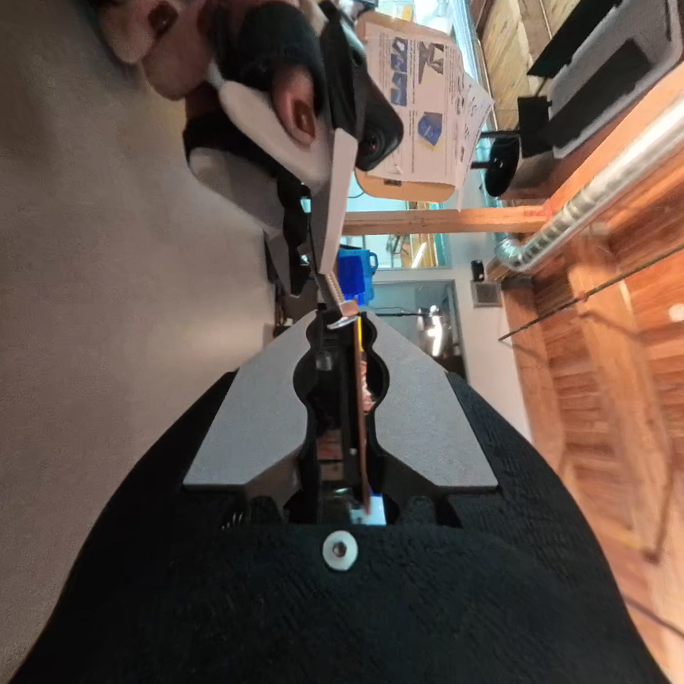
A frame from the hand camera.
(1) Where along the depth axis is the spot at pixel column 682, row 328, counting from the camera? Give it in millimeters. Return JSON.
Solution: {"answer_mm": 2365}
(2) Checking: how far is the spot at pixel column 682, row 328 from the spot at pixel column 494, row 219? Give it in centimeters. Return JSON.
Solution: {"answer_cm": 172.0}
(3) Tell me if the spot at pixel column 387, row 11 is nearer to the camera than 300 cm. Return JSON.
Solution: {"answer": false}
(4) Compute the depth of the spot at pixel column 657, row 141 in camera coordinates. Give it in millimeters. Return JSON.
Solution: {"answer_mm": 1767}
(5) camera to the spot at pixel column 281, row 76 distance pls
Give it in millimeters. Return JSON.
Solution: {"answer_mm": 122}
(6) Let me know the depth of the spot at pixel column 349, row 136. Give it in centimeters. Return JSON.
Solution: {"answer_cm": 13.7}
